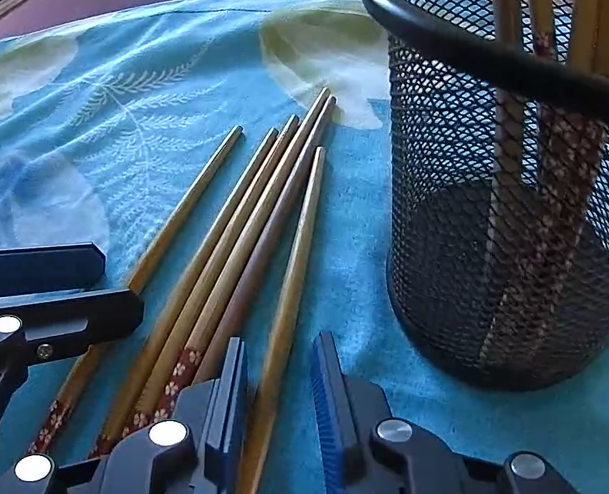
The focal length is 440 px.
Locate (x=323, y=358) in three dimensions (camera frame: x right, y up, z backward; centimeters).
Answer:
(0.5, -2.8, -10.7)

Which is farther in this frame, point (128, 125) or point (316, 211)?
point (128, 125)

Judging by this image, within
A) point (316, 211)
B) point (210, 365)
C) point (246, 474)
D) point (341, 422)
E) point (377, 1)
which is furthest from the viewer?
point (316, 211)

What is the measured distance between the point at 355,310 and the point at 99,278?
0.10 m

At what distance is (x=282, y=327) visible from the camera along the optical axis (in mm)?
132

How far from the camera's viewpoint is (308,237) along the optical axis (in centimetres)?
15.4

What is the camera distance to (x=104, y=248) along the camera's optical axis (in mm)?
169

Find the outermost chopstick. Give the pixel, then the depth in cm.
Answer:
(295, 262), 14.7 cm

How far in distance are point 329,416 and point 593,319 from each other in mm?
66

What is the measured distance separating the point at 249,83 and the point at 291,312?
0.15 m

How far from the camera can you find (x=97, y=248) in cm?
15.8

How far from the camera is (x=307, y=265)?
149 mm

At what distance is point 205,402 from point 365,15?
0.789ft

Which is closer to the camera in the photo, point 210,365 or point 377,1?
point 377,1

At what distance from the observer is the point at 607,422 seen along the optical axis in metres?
0.10

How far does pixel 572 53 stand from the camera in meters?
0.09

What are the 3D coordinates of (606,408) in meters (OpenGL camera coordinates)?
(0.091, -0.048, -0.102)

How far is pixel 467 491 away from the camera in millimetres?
68
